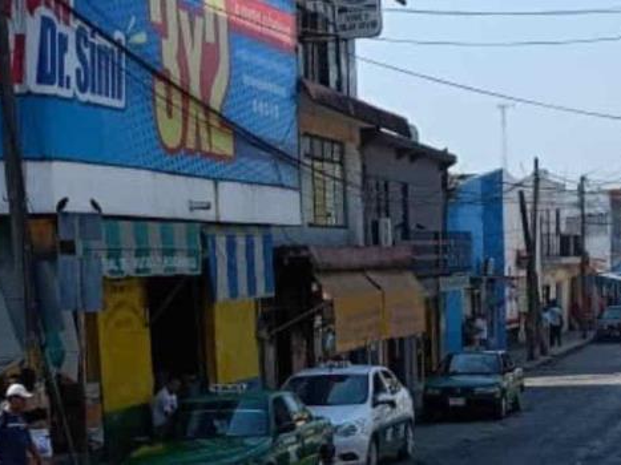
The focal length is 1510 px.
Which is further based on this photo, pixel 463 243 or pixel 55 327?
pixel 463 243

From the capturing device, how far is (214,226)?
24070mm

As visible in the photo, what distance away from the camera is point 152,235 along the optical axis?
20.8 meters

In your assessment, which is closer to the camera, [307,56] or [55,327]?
[55,327]

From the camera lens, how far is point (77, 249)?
16.5 meters

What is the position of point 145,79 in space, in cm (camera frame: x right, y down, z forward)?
(-228, -212, 2085)

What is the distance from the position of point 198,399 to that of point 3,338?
7.60 ft

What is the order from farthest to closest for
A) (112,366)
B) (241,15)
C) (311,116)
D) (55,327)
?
(311,116)
(241,15)
(112,366)
(55,327)

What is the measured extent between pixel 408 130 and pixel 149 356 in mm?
18181

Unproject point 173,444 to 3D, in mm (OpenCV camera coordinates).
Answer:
(-1458, 2258, 16068)

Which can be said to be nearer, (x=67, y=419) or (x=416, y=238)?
(x=67, y=419)

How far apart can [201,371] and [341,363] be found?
2.46 m

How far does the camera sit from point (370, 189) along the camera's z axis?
121 ft

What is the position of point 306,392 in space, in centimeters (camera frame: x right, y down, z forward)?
(-6, 234, 2197)

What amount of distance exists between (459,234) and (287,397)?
89.6ft

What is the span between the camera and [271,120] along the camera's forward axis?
89.1 feet

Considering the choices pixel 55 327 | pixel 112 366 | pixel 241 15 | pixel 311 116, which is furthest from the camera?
pixel 311 116

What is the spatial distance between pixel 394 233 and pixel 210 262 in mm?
16098

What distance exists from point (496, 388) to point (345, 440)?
11.2 metres

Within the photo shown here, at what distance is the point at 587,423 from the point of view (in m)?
29.1

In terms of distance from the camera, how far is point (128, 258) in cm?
1955

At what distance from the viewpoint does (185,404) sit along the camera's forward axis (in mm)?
17068

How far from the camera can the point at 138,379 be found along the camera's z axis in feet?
71.0
